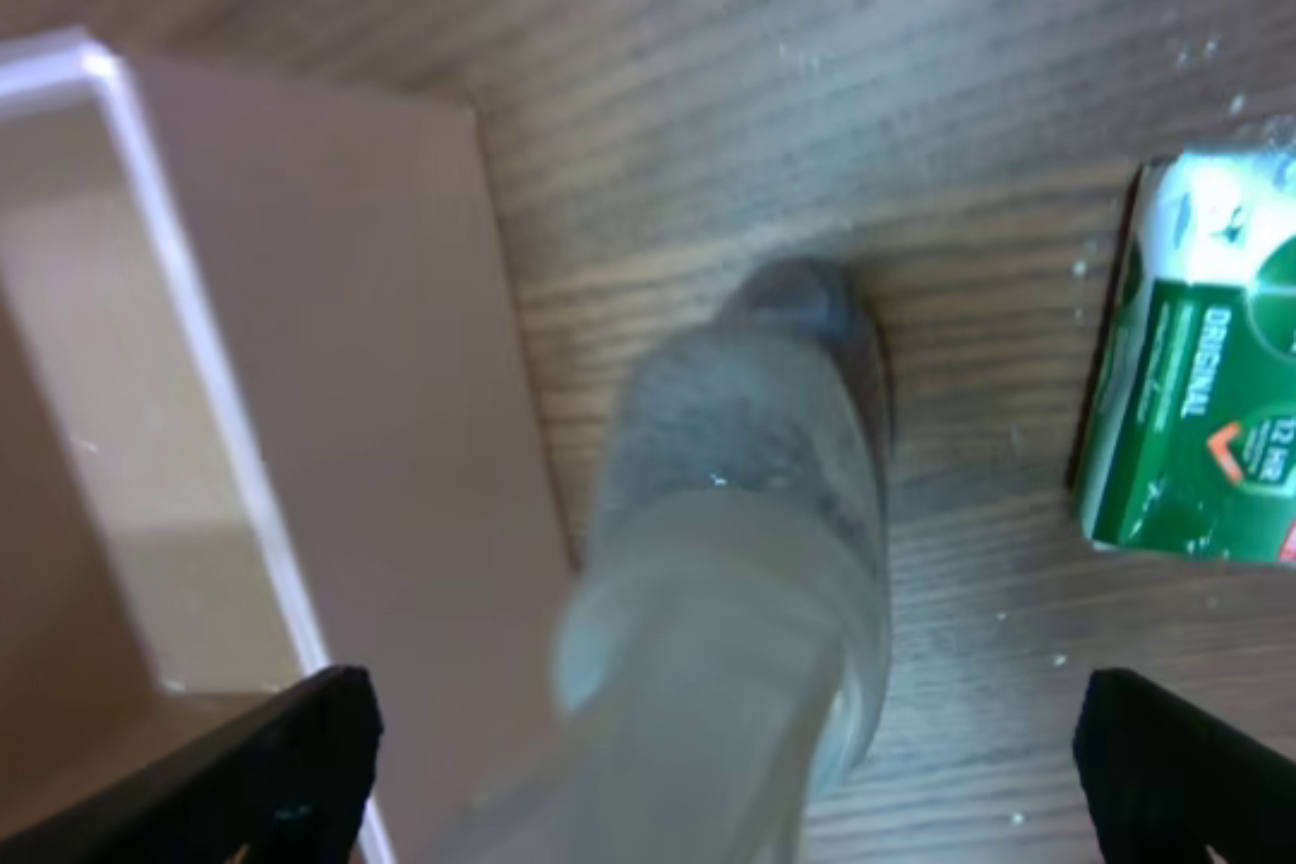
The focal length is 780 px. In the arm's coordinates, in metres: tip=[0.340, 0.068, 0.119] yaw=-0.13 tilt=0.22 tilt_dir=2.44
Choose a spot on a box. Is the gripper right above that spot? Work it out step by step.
Box: pixel (1285, 265)
Where the gripper would land: (806, 416)
Error right in the image ~ 0.098 m
Error up in the image ~ 0.047 m
Image right, in the arm's axes = (cos(yaw), sin(yaw)) = (cos(-0.13), sin(-0.13)) = (0.992, -0.130)
Image up, in the arm's axes = (-sin(yaw), cos(yaw)) = (0.130, 0.992)
Move = error right * image right + error up * image up = 0.098 * (0.992, -0.130) + 0.047 * (0.130, 0.992) = (0.103, 0.034) m
New position = tip + move = (0.340, 0.068) + (0.103, 0.034) = (0.443, 0.102) m
Distance to move = sqrt(0.103**2 + 0.034**2) = 0.108 m
Lined up (within 0.02 m)? 0.108 >= 0.02, so no
